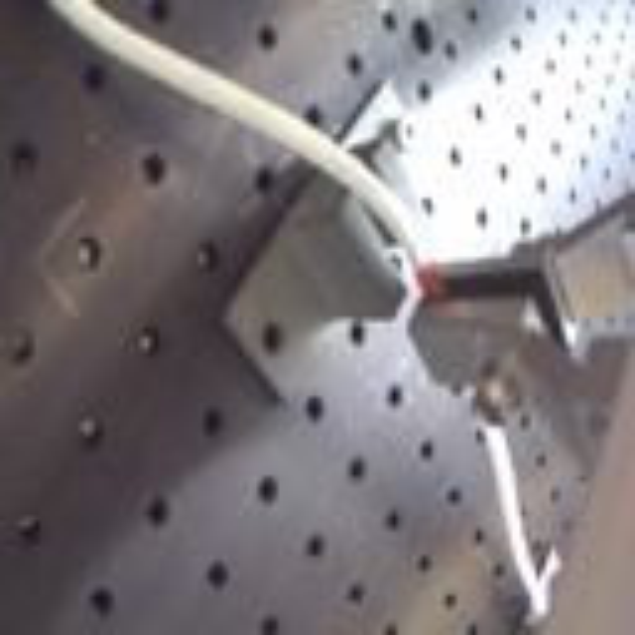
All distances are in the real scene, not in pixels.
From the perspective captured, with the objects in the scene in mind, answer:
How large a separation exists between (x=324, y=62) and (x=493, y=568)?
0.181 metres

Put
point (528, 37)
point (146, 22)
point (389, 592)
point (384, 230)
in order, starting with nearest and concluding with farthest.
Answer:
point (146, 22) < point (384, 230) < point (389, 592) < point (528, 37)

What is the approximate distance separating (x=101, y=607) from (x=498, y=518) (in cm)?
17.3

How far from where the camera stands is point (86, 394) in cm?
12.3

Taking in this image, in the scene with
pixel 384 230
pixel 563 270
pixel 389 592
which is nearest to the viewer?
pixel 563 270

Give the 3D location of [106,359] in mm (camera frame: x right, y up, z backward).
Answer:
(-55, -7, -126)

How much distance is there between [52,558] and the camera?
0.117m

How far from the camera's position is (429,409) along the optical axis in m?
0.196

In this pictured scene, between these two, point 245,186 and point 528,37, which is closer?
point 245,186

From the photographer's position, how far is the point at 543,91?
0.249 meters

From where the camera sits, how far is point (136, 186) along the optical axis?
130 mm

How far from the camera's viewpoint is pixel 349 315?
0.519 ft

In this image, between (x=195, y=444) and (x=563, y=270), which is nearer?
(x=563, y=270)

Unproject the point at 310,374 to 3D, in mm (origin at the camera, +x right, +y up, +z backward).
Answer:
(-4, -12, -163)

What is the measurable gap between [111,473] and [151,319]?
3.2cm

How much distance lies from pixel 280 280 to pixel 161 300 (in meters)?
0.035

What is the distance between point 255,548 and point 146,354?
2.17 inches

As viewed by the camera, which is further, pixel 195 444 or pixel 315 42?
pixel 315 42

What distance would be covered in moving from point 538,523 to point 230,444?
0.588 ft

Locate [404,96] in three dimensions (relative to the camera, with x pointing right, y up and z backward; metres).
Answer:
(0.031, 0.063, -0.187)

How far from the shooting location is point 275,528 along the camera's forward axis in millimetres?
156

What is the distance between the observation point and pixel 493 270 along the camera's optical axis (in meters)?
0.121

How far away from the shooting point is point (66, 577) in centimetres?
11.9
